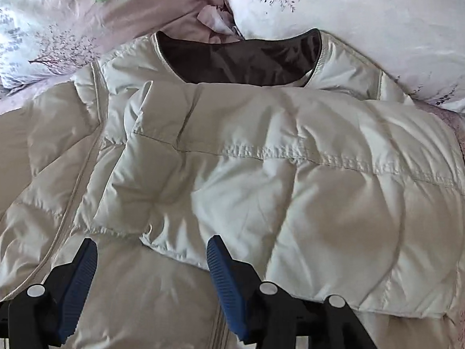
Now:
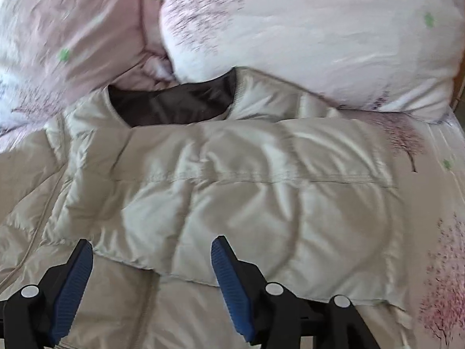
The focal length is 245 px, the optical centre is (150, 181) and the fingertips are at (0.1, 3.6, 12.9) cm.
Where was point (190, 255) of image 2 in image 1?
[292, 262]
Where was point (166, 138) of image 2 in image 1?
[249, 101]
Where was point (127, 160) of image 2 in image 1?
[199, 126]
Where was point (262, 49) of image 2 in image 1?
[348, 15]
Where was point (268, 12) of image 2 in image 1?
out of view
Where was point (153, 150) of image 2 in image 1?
[233, 115]
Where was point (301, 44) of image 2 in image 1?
[388, 21]
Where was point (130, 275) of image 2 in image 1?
[206, 283]
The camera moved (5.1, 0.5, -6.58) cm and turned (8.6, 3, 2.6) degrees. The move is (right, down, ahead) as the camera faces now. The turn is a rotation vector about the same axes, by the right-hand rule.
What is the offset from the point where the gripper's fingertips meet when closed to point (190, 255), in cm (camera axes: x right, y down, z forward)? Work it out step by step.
Match in image 1: (292, 262)
Lens distortion: too large to triangulate
Estimated depth ≈ 19.3 cm
Right of the camera ≈ 3.2 cm
Down from the camera ≈ 6.1 cm
From the fingertips = (right, down, depth) - fingertips = (3.2, 6.1, 19.3) - (0.1, 3.6, 12.9) = (3.1, 2.5, 6.4) cm
Between the fingers? no
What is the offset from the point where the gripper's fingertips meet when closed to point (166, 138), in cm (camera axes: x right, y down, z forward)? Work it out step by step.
Match in image 1: (249, 101)
Lens distortion: too large to triangulate
Estimated depth ≈ 26.2 cm
Right of the camera = (x - centre x) * depth / focal length = (166 - 150) * 26.2 / 245 = 1.7 cm
Down from the camera = (y - centre y) * depth / focal length = (138 - 181) * 26.2 / 245 = -4.6 cm
From the fingertips = (right, down, depth) - fingertips = (1.7, -4.6, 26.2) - (0.1, 3.6, 12.9) = (1.6, -8.2, 13.3) cm
Between the fingers? no
